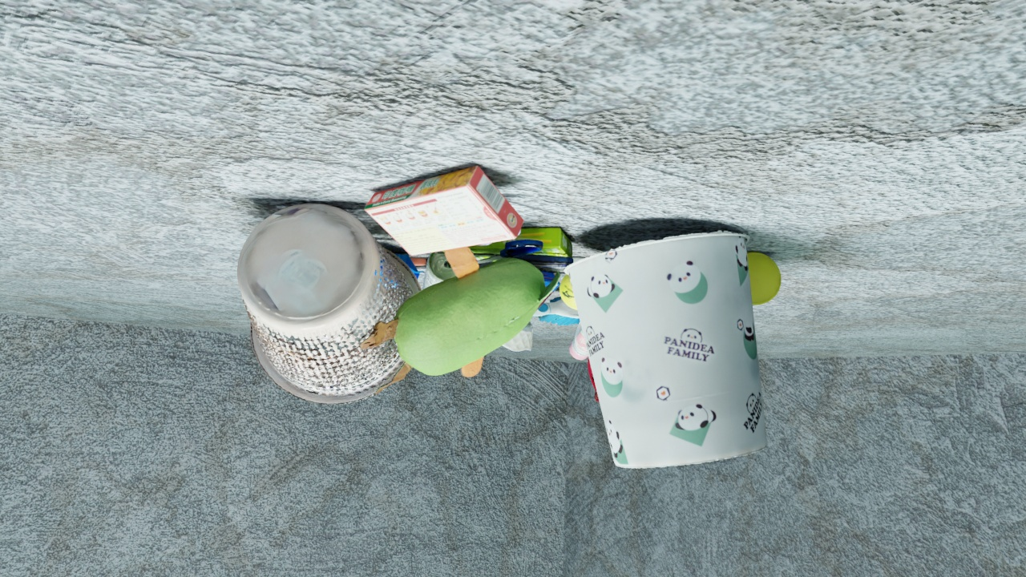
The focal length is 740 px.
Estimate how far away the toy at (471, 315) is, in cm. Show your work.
Opposite edges: (402, 361), (558, 278)
True size parallel to the image plane ≈ 20.6 cm
Size in the image = √((558 - 402)² + (361 - 278)²) = 177 px
Depth = focal length · true size / size in the image = 740 · 20.6 / 177 = 86.1 cm
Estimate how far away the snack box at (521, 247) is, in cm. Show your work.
Opposite edges: (470, 248), (572, 250)
True size parallel to the image plane ≈ 12.9 cm
Size in the image = √((572 - 470)² + (250 - 248)²) = 102 px
Depth = focal length · true size / size in the image = 740 · 12.9 / 102 = 93.6 cm
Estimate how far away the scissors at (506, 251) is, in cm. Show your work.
Opposite edges: (428, 256), (572, 256)
True size parallel to the image plane ≈ 17.6 cm
Size in the image = 572 - 428 = 144 px
Depth = focal length · true size / size in the image = 740 · 17.6 / 144 = 90.4 cm
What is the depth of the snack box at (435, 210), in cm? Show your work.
Opposite edges: (366, 204), (522, 224)
True size parallel to the image plane ≈ 15.6 cm
Size in the image = √((522 - 366)² + (224 - 204)²) = 157 px
Depth = focal length · true size / size in the image = 740 · 15.6 / 157 = 73.5 cm
